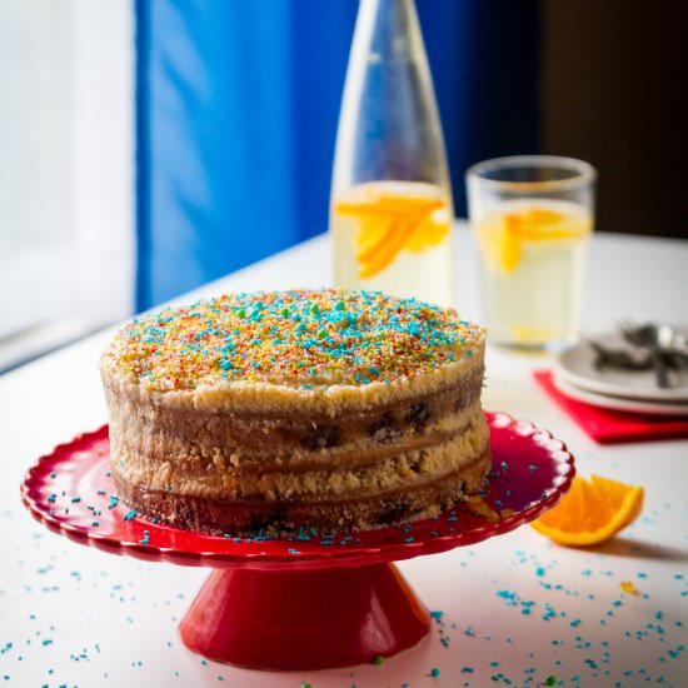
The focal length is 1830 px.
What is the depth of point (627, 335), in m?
1.270
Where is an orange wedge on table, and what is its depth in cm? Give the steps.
Pixel: (592, 512)
Edges: (538, 532), (643, 492)
Size in pixels = sqrt((643 - 538)^2 + (532 - 492)^2) = 112 px
Actual size: about 6.3 cm
Distance = focal length * actual size / size in pixels = 1830 * 6.3 / 112 = 102.9 cm
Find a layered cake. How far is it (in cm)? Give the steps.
Pixel: (297, 413)
Edges: (113, 417), (480, 409)
Size in pixels = sqrt((480 - 113)^2 + (417 - 409)^2) = 367 px
Actual size: about 17.7 cm
Distance = focal length * actual size / size in pixels = 1830 * 17.7 / 367 = 88.3 cm
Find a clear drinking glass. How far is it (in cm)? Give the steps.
Pixel: (532, 245)
Edges: (532, 155), (532, 348)
Size in pixels = 348 - 155 = 193 px
Actual size: about 13.8 cm
Distance = focal length * actual size / size in pixels = 1830 * 13.8 / 193 = 130.8 cm
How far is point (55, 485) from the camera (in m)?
0.935
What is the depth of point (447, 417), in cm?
89.8
